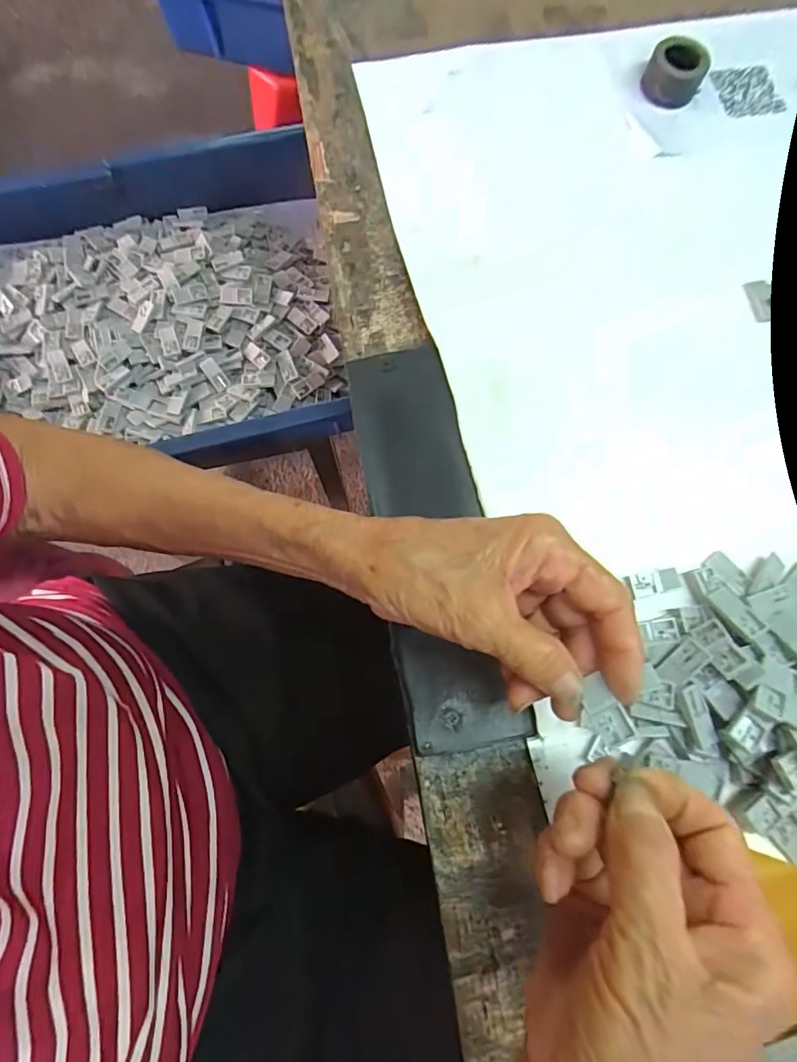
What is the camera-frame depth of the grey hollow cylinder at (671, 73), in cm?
33.0
